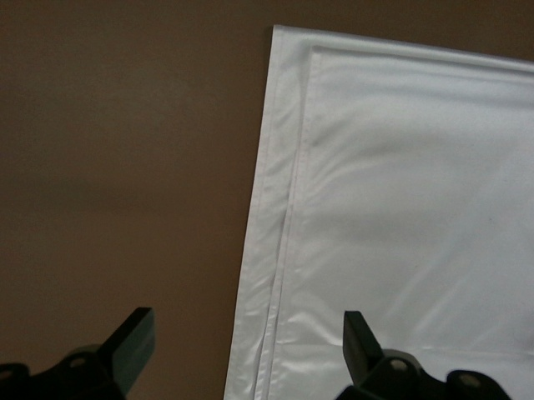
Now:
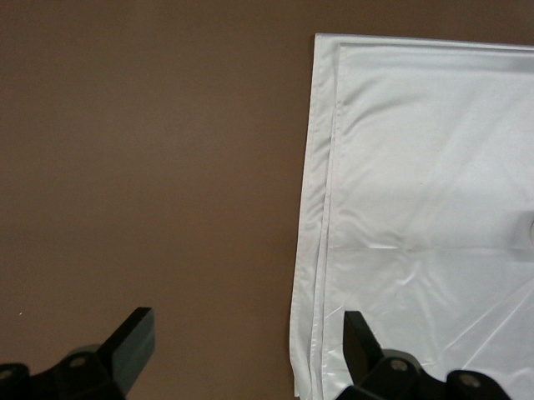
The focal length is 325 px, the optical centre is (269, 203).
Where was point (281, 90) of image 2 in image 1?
[214, 116]
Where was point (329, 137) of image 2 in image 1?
[286, 194]
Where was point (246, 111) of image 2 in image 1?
[158, 145]
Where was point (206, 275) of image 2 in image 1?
hidden
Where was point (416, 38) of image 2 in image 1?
[437, 48]
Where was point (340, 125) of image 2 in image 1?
[303, 176]
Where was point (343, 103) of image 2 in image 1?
[311, 143]
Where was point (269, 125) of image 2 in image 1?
[193, 169]
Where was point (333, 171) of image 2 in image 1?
[289, 242]
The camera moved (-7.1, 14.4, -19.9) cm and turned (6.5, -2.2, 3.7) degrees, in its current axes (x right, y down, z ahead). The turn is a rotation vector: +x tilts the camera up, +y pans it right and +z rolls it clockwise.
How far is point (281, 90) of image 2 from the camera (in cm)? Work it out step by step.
In image 1: (214, 116)
Lens distortion: small
Without the rotation = (214, 116) rotated by (-6.5, 2.2, -3.7) degrees = (224, 158)
Disparity in y = 158 - 90 = 68 px
Pixels from centre = 158 - 203 = -45 px
Depth = (focal length * move down - pixels from centre * move ahead) / disparity = (325 * 14.4 - (-45) * (-19.9)) / 68 = (4680 - 895.5) / 68 = 3784.5 / 68 = 55.7 cm
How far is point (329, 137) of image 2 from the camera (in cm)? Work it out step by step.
In image 1: (286, 194)
Lens distortion: small
Without the rotation = (286, 194) rotated by (-6.5, 2.2, -3.7) degrees = (299, 229)
Disparity in y = 229 - 137 = 92 px
Pixels from centre = 229 - 203 = 26 px
Depth = (focal length * move down - pixels from centre * move ahead) / disparity = (325 * 14.4 - 26 * (-19.9)) / 92 = (4680 - (-517.4)) / 92 = 5197.4 / 92 = 56.5 cm
